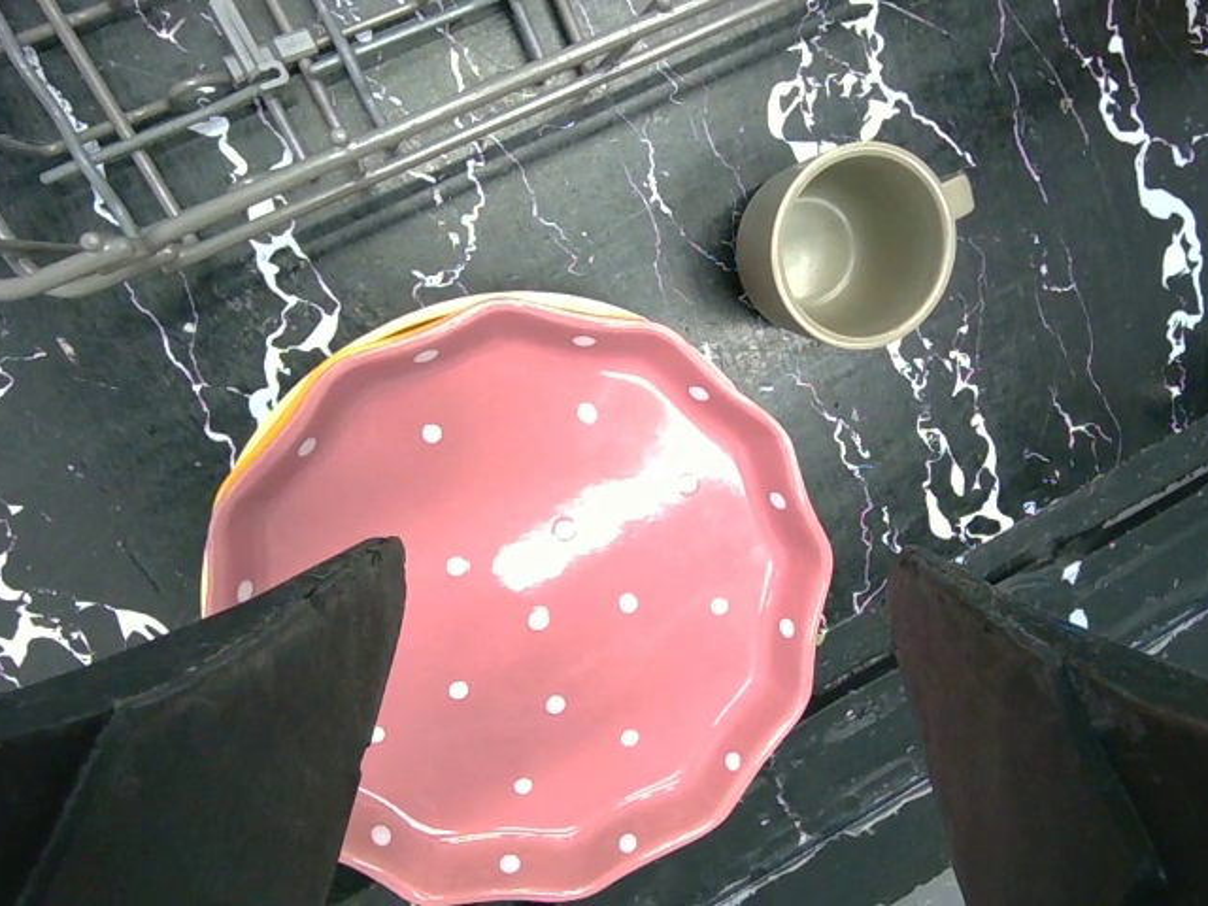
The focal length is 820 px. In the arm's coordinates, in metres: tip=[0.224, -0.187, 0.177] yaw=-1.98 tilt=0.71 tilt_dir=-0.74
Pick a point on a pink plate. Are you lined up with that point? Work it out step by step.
Pink plate: pixel (533, 438)
Spot straight below the gripper: (548, 440)
Gap right in the image: about -0.005 m
Gap up in the image: about 0.001 m
Image right, in the arm's axes = (cos(yaw), sin(yaw)) = (cos(-1.98), sin(-1.98)) = (-0.398, -0.917)
Image up, in the arm's axes = (-sin(yaw), cos(yaw)) = (0.917, -0.398)
Move = gap right * image right + gap up * image up = -0.005 * (-0.398, -0.917) + 0.001 * (0.917, -0.398) = (0.003, 0.004) m
New position = tip + move = (0.224, -0.187) + (0.003, 0.004) = (0.227, -0.183) m
Length of the move = sqrt(0.003^2 + 0.004^2) = 0.005 m
Lined up (within 0.02 m)? 0.005 < 0.02, so yes
